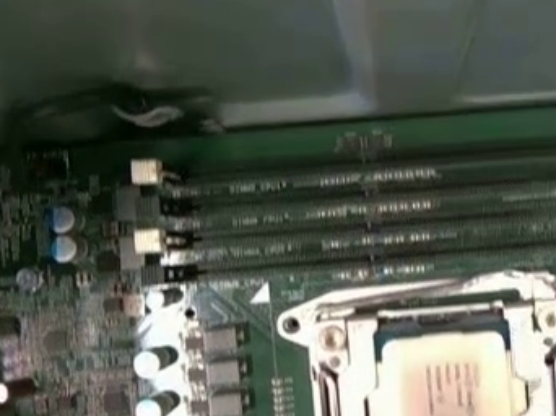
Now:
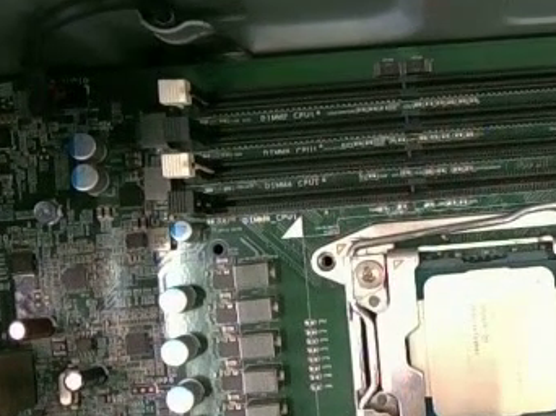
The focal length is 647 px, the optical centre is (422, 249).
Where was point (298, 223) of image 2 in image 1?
[265, 288]
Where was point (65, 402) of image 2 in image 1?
out of view
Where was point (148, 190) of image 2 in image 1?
[124, 259]
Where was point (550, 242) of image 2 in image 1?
[501, 308]
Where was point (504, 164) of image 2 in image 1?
[459, 233]
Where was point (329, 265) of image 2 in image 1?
[294, 328]
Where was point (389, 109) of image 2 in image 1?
[351, 181]
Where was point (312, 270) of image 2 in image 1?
[278, 333]
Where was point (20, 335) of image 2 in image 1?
[3, 398]
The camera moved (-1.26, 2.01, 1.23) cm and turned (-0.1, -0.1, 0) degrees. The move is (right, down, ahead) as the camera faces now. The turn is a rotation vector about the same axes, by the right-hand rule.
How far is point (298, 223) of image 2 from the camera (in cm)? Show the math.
Same point in image 1: (265, 288)
Lens distortion: small
Corrected for the turn = (265, 288) rotated by (0.1, 0.1, 0) degrees = (266, 287)
Disparity in y = 287 - 223 = 64 px
Pixels from centre = 287 - 249 = 38 px
Depth = (focal length · move down - pixels from centre · move ahead) / disparity = (647 · 2.01 - 38 · 1.23) / 64 = (1300.47 - 46.74) / 64 = 1253.73 / 64 = 19.6 cm
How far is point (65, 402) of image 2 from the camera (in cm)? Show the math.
Same point in image 1: out of view, so can't triangulate
Depth by eye ≈ 18.8 cm
